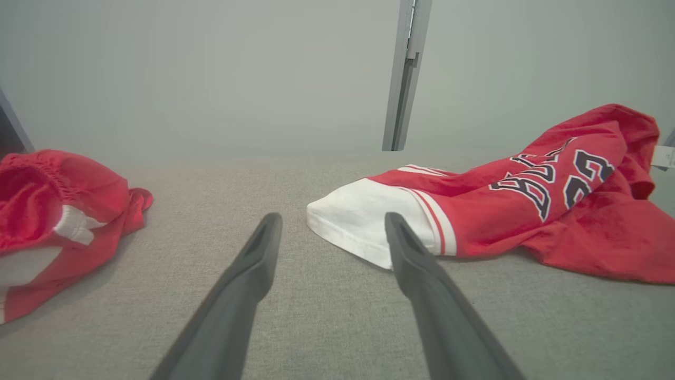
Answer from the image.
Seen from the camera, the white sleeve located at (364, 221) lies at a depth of 9.4 inches.
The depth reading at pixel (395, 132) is 29.4 inches.
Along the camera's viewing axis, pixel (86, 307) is 7.3 inches out.
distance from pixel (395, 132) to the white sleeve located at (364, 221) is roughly 22.4 inches
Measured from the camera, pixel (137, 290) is 7.8 inches away.
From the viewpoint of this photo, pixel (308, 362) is 6.4 inches away.
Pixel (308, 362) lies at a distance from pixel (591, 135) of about 15.0 inches.
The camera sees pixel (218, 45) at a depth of 22.3 inches.
